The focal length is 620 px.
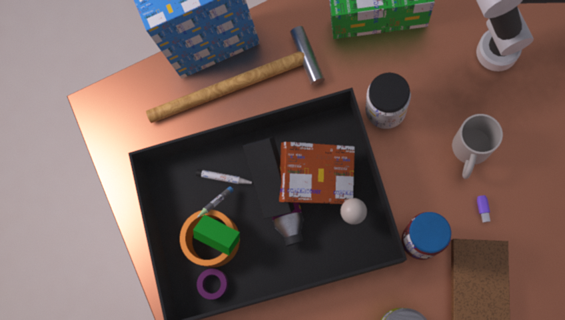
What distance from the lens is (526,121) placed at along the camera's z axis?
1085mm

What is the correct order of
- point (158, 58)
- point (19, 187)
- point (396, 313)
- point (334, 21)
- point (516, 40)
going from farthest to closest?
point (19, 187) > point (158, 58) > point (334, 21) > point (516, 40) > point (396, 313)

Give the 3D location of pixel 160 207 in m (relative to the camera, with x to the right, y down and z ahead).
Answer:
(-0.218, 0.085, 1.114)

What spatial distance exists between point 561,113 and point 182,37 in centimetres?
66.6

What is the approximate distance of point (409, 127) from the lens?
3.623 ft

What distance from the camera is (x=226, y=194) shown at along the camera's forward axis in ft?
3.526

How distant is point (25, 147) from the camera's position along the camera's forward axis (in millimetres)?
2020

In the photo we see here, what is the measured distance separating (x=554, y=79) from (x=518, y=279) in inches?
14.07

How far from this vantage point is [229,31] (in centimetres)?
107.4

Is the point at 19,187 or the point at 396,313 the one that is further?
the point at 19,187

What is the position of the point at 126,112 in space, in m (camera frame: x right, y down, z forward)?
(-0.292, -0.089, 1.166)

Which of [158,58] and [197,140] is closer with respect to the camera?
[197,140]

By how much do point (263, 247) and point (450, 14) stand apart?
0.545 m

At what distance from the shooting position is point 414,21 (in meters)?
1.117

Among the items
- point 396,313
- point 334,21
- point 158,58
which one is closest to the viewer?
point 396,313

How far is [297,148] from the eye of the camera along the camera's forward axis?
101.0 centimetres

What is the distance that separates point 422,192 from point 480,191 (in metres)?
0.099

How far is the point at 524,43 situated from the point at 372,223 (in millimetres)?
389

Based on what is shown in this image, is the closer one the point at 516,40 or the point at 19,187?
the point at 516,40

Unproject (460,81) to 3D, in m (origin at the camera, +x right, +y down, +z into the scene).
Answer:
(0.320, -0.140, 1.113)

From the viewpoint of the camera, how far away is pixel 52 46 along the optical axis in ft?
6.869

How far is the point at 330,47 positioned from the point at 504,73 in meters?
0.314

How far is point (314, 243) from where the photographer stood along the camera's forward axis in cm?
107.2
